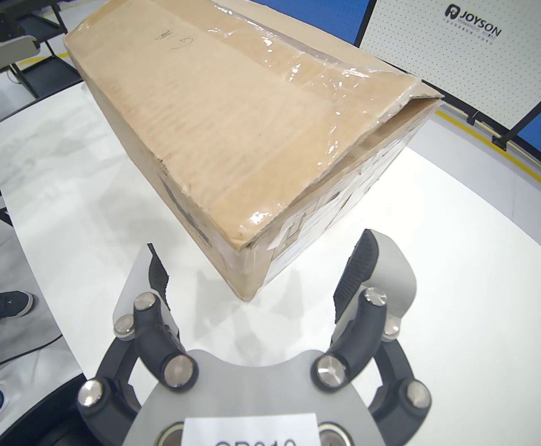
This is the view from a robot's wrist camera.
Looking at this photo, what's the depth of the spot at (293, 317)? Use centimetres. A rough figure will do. Around 24 cm
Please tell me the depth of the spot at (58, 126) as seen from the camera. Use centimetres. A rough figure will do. Around 36 cm
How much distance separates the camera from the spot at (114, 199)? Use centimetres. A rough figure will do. Around 29 cm
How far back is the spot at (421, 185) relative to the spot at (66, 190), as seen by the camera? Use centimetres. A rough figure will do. Around 5 cm
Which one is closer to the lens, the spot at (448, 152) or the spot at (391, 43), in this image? The spot at (448, 152)
